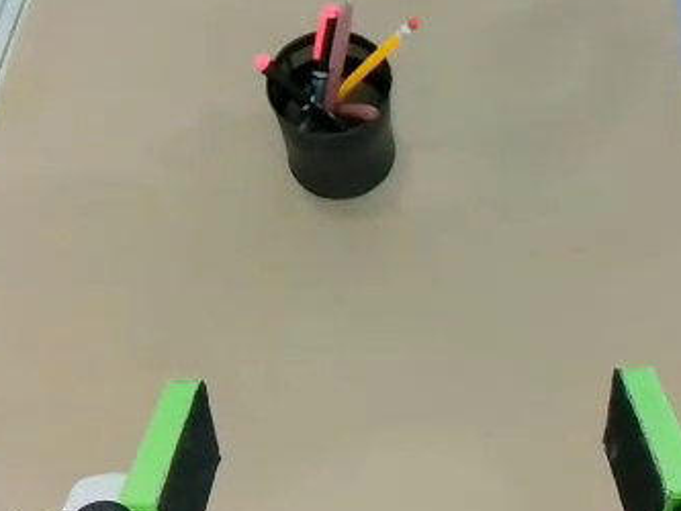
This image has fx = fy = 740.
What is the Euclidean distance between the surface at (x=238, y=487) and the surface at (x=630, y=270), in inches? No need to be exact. 12
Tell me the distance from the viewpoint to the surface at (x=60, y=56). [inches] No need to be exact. 24
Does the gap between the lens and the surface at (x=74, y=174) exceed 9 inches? yes
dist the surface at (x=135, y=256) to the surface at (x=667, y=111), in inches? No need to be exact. 17
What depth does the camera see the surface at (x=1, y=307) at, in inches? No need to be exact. 21
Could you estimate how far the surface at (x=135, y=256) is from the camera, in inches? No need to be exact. 22
